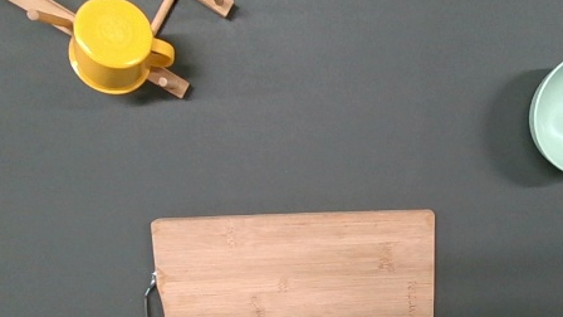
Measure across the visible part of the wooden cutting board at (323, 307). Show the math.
Actual size ≈ 32.3 cm
Edges: (165, 313), (432, 303)
Size in the image = √((432 − 165)² + (313 − 303)²) = 267 px
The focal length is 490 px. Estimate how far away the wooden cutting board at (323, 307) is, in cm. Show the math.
Distance from the camera = focal length × actual size ÷ size in the image = 490 × 32.3 ÷ 267 = 59.3 cm
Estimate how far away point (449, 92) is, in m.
0.559
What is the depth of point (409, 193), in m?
0.579
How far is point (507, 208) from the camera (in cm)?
58.6
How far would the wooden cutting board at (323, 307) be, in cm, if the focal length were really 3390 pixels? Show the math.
Distance from the camera = focal length × actual size ÷ size in the image = 3390 × 32.3 ÷ 267 = 410.1 cm
